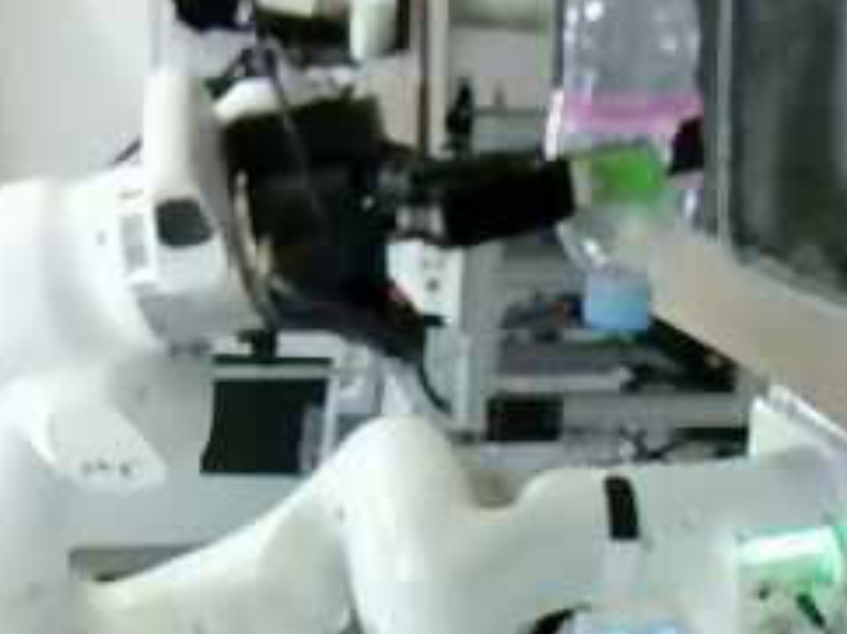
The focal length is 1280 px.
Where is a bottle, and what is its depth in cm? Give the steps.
Pixel: (621, 106)
Edge pixels: (551, 129), (673, 142)
Apparent size = √((673 − 551)² + (142 − 129)²) = 123 px
Physical size ≈ 5.3 cm
Distance = focal length × physical size ÷ apparent size = 1280 × 5.3 ÷ 123 = 55.2 cm
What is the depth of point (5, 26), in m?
5.60
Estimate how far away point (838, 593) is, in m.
0.99
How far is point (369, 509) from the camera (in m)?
0.91
